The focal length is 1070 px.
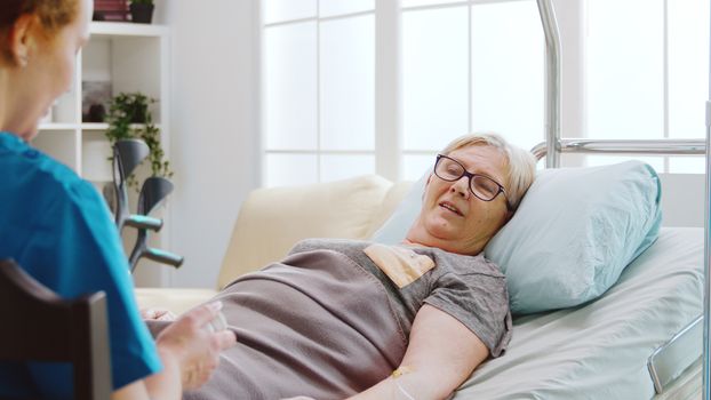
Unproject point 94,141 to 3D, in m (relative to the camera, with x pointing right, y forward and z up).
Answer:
(-1.12, 4.61, 0.25)

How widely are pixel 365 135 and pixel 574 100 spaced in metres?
1.02

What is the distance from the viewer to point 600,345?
6.06 ft

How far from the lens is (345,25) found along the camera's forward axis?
3.93m

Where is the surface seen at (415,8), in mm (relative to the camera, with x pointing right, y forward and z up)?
(203, 3627, 648)

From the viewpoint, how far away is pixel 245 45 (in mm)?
4320

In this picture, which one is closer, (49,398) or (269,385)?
(49,398)

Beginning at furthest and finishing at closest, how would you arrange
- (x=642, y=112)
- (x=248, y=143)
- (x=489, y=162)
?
(x=248, y=143) → (x=642, y=112) → (x=489, y=162)

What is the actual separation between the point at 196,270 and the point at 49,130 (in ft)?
2.81

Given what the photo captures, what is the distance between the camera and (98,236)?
94 cm

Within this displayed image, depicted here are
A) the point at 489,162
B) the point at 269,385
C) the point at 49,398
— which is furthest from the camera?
the point at 489,162

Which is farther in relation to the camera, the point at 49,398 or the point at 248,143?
the point at 248,143

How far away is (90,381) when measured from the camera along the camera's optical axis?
88 cm

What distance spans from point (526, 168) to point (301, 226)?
1.27 meters

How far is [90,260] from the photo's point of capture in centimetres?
94

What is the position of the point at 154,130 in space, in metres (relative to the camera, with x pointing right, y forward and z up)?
(-0.86, 4.59, 0.30)

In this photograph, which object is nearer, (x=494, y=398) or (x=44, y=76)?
(x=44, y=76)

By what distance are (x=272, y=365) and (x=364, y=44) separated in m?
2.25

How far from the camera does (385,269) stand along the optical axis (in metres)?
1.99

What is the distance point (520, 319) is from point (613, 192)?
306 mm

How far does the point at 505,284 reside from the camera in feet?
6.70

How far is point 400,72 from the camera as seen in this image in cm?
368

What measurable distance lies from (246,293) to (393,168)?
1.83 m
